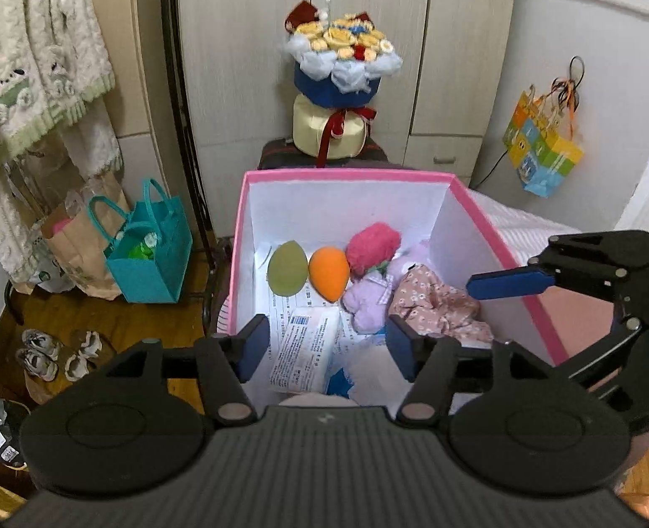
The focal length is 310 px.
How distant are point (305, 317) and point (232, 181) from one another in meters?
0.830

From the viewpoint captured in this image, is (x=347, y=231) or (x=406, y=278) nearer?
(x=406, y=278)

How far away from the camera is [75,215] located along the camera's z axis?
2.328 ft

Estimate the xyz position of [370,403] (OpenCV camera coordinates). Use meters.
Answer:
(0.034, 0.103, 0.213)

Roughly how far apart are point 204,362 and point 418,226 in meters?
0.289

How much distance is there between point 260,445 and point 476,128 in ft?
4.093

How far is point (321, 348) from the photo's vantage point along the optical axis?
0.240m

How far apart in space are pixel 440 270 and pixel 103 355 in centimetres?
109.6

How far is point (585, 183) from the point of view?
612 mm

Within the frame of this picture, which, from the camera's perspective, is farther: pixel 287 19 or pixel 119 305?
pixel 119 305

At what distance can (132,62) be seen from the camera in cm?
68.1

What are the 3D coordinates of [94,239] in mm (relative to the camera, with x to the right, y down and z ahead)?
(-682, -63, 746)

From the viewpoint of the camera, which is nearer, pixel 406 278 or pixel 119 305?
pixel 406 278

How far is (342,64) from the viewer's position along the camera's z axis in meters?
0.529

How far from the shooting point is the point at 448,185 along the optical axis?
29.2 cm

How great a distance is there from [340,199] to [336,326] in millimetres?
119

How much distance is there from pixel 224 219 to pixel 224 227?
35 millimetres

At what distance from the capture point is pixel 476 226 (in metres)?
0.256

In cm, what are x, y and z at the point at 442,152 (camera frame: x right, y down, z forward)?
(44.7, -41.6, 106.5)

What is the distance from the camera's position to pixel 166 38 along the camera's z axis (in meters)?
0.445

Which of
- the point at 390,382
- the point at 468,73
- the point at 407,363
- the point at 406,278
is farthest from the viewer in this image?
the point at 468,73

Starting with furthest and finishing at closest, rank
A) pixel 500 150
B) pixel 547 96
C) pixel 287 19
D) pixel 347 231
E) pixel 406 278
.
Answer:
1. pixel 500 150
2. pixel 547 96
3. pixel 287 19
4. pixel 347 231
5. pixel 406 278

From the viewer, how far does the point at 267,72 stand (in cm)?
74.2
